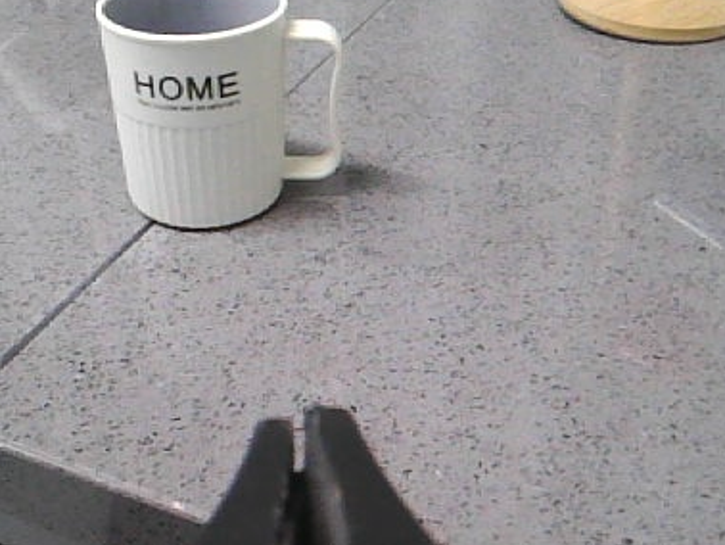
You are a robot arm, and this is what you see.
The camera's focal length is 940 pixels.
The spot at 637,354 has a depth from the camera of 37 centimetres.
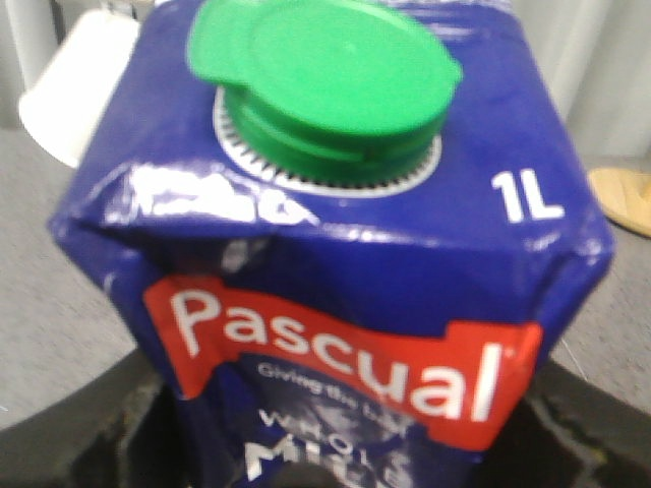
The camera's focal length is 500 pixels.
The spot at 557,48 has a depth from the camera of 56 centimetres.
